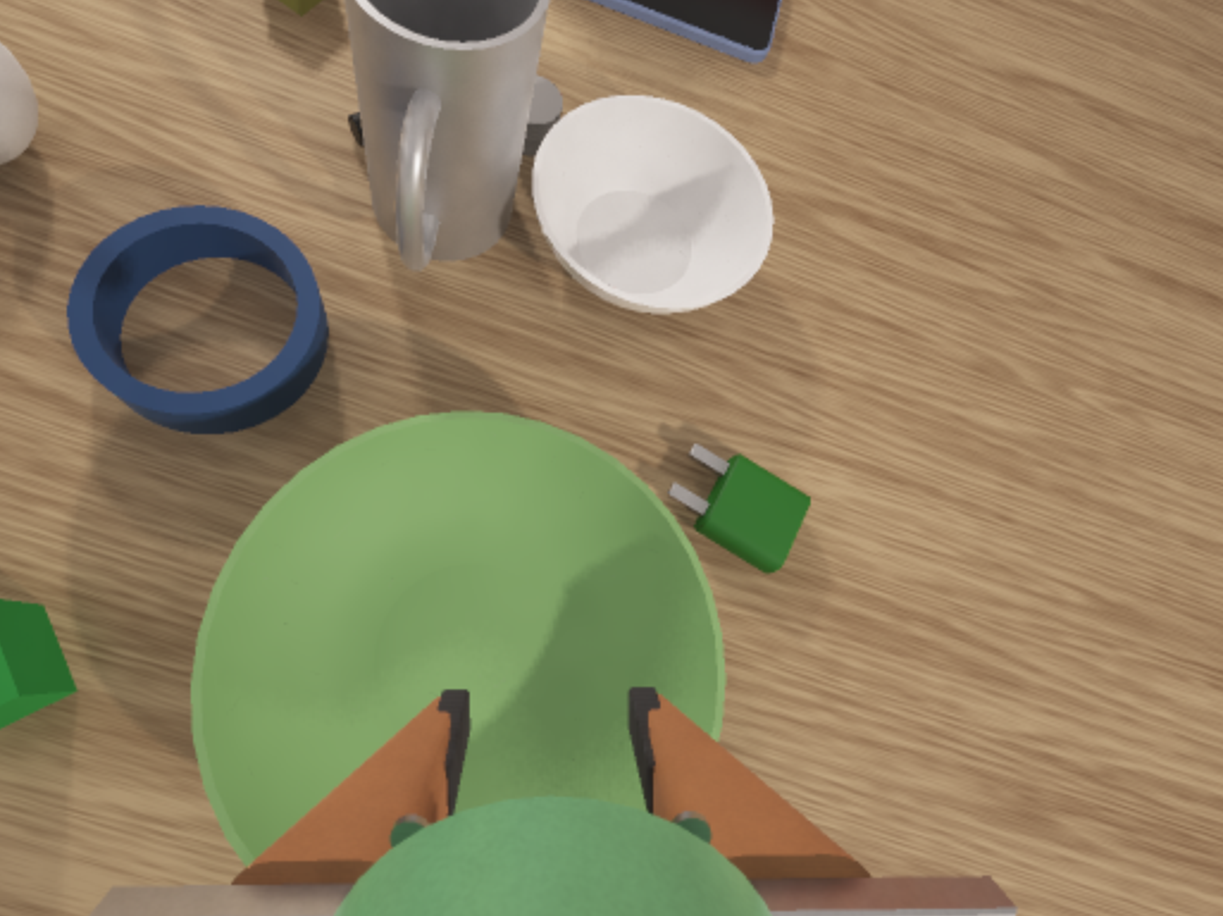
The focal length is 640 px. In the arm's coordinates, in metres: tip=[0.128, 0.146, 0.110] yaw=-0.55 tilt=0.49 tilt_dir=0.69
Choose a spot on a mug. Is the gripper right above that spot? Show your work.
Mug: at (470, 89)
Going straight down, the gripper lands at: (497, 686)
Gap right in the image ~ -0.020 m
Gap up in the image ~ 0.195 m
Image right, in the arm's axes = (cos(yaw), sin(yaw)) = (cos(-0.55), sin(-0.55)) = (0.853, -0.523)
Image up, in the arm's axes = (-sin(yaw), cos(yaw)) = (0.523, 0.853)
Move = gap right * image right + gap up * image up = -0.020 * (0.853, -0.523) + 0.195 * (0.523, 0.853) = (0.085, 0.177) m
Goal = tip + move = (0.128, 0.146) + (0.085, 0.177) = (0.213, 0.323) m
Length of the move = sqrt(0.085**2 + 0.177**2) = 0.196 m
Lined up (within 0.02 m)? 0.196 >= 0.02, so no
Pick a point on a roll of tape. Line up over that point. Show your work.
Roll of tape: at (172, 249)
Going straight down, the gripper lands at: (497, 686)
Gap right in the image ~ -0.143 m
Gap up in the image ~ 0.181 m
Image right, in the arm's axes = (cos(yaw), sin(yaw)) = (cos(-0.55), sin(-0.55)) = (0.853, -0.523)
Image up, in the arm's axes = (-sin(yaw), cos(yaw)) = (0.523, 0.853)
Move = gap right * image right + gap up * image up = -0.143 * (0.853, -0.523) + 0.181 * (0.523, 0.853) = (-0.027, 0.229) m
Goal = tip + move = (0.128, 0.146) + (-0.027, 0.229) = (0.101, 0.375) m
Length of the move = sqrt((-0.027)**2 + 0.229**2) = 0.231 m
Lined up already (within 0.02 m)? 0.231 >= 0.02, so no
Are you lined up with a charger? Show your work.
Charger: at (745, 509)
Going straight down, the gripper lands at: (497, 686)
Gap right in the image ~ 0.107 m
Gap up in the image ~ 0.073 m
Image right, in the arm's axes = (cos(yaw), sin(yaw)) = (cos(-0.55), sin(-0.55)) = (0.853, -0.523)
Image up, in the arm's axes = (-sin(yaw), cos(yaw)) = (0.523, 0.853)
Move = gap right * image right + gap up * image up = 0.107 * (0.853, -0.523) + 0.073 * (0.523, 0.853) = (0.129, 0.006) m
Goal = tip + move = (0.128, 0.146) + (0.129, 0.006) = (0.257, 0.152) m
Length of the move = sqrt(0.129**2 + 0.006**2) = 0.129 m
Lined up (within 0.02 m)? 0.129 >= 0.02, so no
